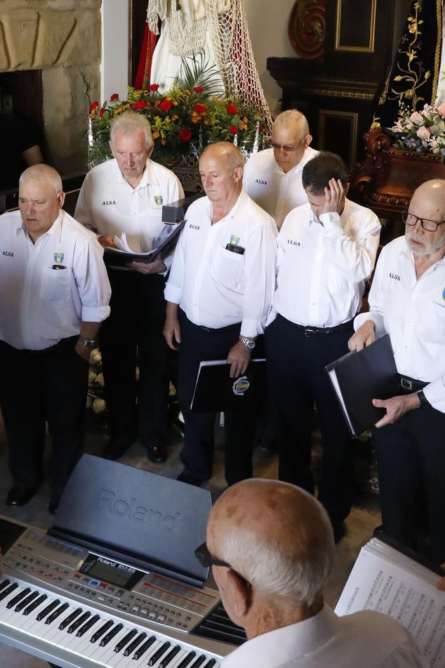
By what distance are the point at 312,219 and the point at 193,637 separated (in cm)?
228

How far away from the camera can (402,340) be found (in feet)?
12.7

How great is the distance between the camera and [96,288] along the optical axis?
15.0 ft

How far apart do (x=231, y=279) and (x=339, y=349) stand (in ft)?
2.06

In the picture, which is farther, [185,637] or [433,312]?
[433,312]

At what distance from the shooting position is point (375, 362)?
389 centimetres

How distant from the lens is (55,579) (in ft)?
9.43

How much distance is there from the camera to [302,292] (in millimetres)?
4455

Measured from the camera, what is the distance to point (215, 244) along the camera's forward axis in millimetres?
4624

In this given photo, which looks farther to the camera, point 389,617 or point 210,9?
point 210,9

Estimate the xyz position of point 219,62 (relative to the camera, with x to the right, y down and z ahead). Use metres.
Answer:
(-0.02, -1.96, 6.79)

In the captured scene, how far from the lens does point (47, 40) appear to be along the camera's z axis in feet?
24.7

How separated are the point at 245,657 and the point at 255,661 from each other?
3 centimetres

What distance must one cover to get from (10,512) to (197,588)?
2274 mm

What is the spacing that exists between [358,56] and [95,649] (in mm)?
7388

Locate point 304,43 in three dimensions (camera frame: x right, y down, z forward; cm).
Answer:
(85, -298, 958)

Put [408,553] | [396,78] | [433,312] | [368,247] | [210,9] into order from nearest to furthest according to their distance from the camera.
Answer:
[408,553] → [433,312] → [368,247] → [210,9] → [396,78]

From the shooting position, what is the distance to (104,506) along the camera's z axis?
2.94 m

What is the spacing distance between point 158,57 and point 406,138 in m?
2.00

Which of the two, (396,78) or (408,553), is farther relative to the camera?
(396,78)

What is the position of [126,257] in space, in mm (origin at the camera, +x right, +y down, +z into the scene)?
(-514, -415, 5150)

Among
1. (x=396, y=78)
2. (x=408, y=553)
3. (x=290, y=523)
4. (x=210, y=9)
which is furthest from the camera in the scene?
(x=396, y=78)

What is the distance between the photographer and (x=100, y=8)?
805cm
